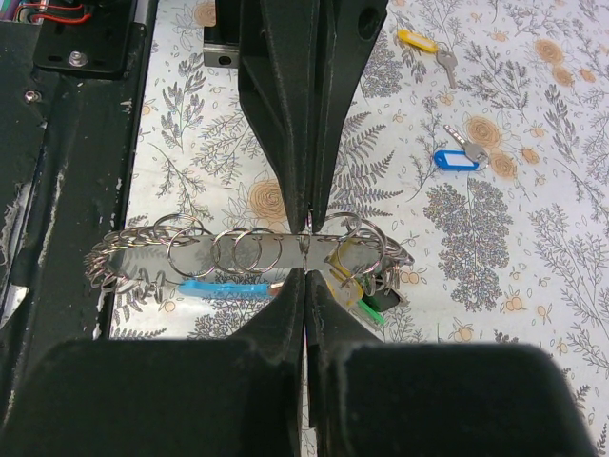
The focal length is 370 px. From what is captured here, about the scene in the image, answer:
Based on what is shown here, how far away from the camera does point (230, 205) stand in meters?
0.303

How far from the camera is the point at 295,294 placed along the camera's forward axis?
0.372 feet

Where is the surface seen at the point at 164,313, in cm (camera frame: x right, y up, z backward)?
(-10.2, -5.7, -26.4)

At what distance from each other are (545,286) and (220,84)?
34.9cm

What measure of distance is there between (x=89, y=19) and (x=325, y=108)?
31.8 cm

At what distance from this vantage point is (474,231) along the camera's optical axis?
0.338 m

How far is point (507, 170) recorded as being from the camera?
372 millimetres

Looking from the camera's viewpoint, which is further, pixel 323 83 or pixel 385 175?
pixel 385 175

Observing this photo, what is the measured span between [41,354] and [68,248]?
0.074 metres

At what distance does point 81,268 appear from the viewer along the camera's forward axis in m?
0.264

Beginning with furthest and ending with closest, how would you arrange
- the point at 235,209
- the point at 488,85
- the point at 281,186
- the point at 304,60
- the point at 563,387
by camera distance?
the point at 488,85, the point at 235,209, the point at 281,186, the point at 304,60, the point at 563,387

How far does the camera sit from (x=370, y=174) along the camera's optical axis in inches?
13.37

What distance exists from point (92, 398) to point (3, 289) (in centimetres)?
28.4

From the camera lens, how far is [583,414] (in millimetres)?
293

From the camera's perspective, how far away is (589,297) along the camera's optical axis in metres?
0.335

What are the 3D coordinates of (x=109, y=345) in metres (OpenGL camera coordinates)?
(-0.019, -0.011, -0.035)

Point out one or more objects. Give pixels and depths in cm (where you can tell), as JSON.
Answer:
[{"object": "yellow tag", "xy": [419, 40], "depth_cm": 41.1}, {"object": "keyring", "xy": [238, 249]}, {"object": "blue tag", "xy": [455, 158], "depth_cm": 36.0}]

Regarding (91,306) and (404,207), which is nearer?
(91,306)
